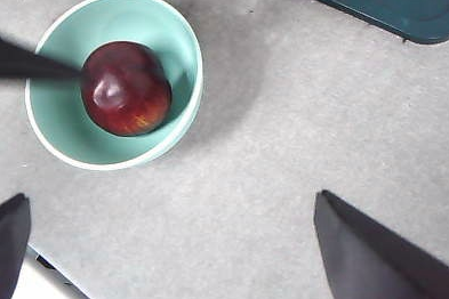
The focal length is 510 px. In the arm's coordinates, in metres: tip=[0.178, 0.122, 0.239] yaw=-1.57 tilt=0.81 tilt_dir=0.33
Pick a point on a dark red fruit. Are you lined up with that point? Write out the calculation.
Dark red fruit: pixel (126, 89)
Spot straight below the gripper: (285, 262)
Offset right in the picture: about -0.083 m
Offset up in the picture: about 0.098 m
Picture right, in the arm's axes = (cos(yaw), sin(yaw)) = (cos(-1.57), sin(-1.57)) = (0.001, -1.000)
Picture up, in the arm's axes = (-sin(yaw), cos(yaw)) = (1.000, 0.001)
Move = offset right * picture right + offset up * picture up = -0.083 * (0.001, -1.000) + 0.098 * (1.000, 0.001) = (0.098, 0.083) m
New position = tip + move = (0.178, 0.122) + (0.098, 0.083) = (0.276, 0.205) m
Distance to move = sqrt(0.098^2 + 0.083^2) = 0.128 m
Lined up (within 0.02 m)? 0.128 >= 0.02, so no
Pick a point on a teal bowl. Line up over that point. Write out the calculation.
Teal bowl: pixel (136, 17)
Spot straight below the gripper: (285, 262)
Offset right in the picture: about -0.085 m
Offset up in the picture: about 0.158 m
Picture right, in the arm's axes = (cos(yaw), sin(yaw)) = (cos(-1.57), sin(-1.57)) = (0.001, -1.000)
Picture up, in the arm's axes = (-sin(yaw), cos(yaw)) = (1.000, 0.001)
Move = offset right * picture right + offset up * picture up = -0.085 * (0.001, -1.000) + 0.158 * (1.000, 0.001) = (0.158, 0.085) m
New position = tip + move = (0.178, 0.122) + (0.158, 0.085) = (0.336, 0.207) m
Distance to move = sqrt(0.158^2 + 0.085^2) = 0.179 m
Lined up already (within 0.02 m)? 0.179 >= 0.02, so no
